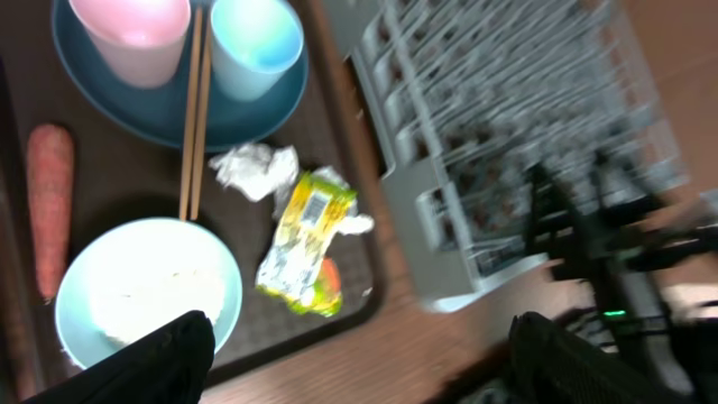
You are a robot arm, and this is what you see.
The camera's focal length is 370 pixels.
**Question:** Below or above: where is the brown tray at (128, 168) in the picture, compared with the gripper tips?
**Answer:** In the picture, the brown tray at (128, 168) is above the gripper tips.

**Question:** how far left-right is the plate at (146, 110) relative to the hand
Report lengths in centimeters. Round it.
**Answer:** About 20 centimeters to the left, I think.

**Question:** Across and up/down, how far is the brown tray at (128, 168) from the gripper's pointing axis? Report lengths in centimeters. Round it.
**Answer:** It's 20 centimeters to the left and 4 centimeters down in the gripper's frame.

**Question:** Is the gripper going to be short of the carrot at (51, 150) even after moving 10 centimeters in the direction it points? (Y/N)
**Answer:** Y

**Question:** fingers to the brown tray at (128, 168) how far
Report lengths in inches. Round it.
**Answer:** About 12 inches.

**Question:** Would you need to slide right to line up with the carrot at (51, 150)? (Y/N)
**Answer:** N

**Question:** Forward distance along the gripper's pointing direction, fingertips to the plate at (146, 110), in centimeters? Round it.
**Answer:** Still 26 centimeters.

